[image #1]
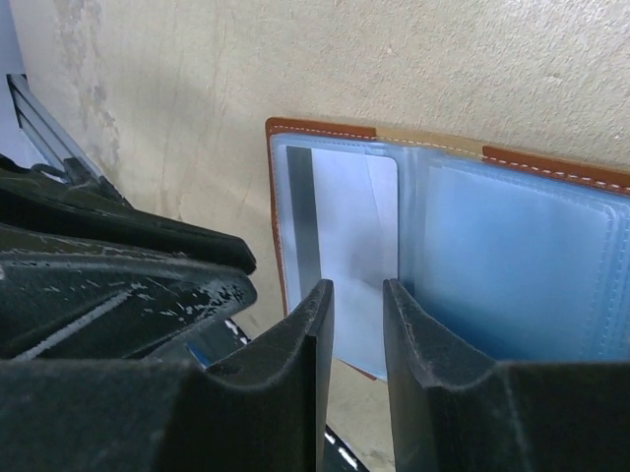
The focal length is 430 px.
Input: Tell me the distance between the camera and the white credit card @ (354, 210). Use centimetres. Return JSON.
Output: {"answer_cm": 15.3}
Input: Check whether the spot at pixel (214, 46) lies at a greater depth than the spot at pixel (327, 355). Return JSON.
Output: {"answer": true}
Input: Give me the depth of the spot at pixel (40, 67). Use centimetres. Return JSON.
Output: {"answer_cm": 44.8}
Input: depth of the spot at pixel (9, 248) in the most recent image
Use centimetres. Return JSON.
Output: {"answer_cm": 11.6}
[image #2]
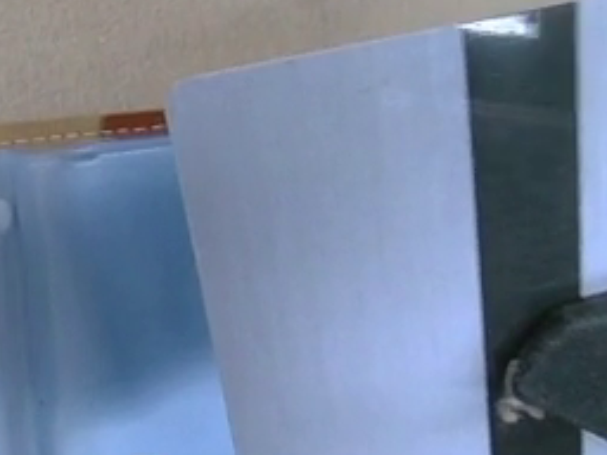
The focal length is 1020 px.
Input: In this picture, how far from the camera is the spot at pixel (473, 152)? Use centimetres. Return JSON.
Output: {"answer_cm": 13.2}
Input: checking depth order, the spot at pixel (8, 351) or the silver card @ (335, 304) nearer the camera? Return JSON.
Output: {"answer": "silver card @ (335, 304)"}
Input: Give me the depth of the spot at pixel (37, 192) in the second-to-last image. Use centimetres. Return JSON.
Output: {"answer_cm": 14.0}
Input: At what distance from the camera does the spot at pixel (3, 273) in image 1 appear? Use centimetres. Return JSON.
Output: {"answer_cm": 11.9}
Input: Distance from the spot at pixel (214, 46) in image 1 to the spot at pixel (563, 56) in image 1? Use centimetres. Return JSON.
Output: {"answer_cm": 15.8}
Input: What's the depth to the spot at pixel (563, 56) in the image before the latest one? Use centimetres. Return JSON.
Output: {"answer_cm": 9.3}
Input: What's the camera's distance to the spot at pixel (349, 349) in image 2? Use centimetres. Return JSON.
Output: {"answer_cm": 14.1}
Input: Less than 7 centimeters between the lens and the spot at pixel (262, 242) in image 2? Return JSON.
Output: {"answer": false}
